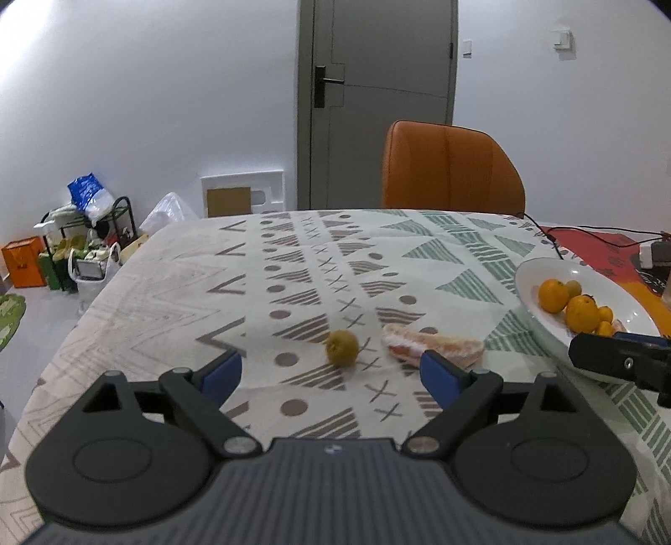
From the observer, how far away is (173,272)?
1.095ft

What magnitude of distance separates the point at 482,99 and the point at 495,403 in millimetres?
1620

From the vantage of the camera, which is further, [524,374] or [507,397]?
[524,374]

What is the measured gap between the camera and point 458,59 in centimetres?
131.2

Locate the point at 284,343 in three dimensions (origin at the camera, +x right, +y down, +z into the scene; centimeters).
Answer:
(-3.9, 5.0, 24.5)

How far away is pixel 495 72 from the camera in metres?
1.068

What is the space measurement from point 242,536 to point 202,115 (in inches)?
66.87

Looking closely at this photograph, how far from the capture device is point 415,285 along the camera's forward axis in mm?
320

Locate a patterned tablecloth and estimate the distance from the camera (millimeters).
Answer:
(293, 268), 346 millimeters

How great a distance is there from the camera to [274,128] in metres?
1.444

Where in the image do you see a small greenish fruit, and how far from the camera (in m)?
(342,348), 0.222 m

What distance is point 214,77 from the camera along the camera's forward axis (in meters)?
1.241

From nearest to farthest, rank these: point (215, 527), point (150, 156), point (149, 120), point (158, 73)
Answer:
point (215, 527) → point (158, 73) → point (149, 120) → point (150, 156)

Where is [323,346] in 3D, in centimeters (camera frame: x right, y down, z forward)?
(-0.8, 5.3, 24.6)

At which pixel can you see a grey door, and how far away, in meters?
(377, 100), 1.433 meters

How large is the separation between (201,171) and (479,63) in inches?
61.23

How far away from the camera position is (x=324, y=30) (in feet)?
3.916

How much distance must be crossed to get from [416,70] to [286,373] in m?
1.724

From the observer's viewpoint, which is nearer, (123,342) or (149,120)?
(123,342)

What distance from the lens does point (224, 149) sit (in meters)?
1.452

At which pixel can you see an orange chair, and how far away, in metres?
(450,167), 0.772 metres
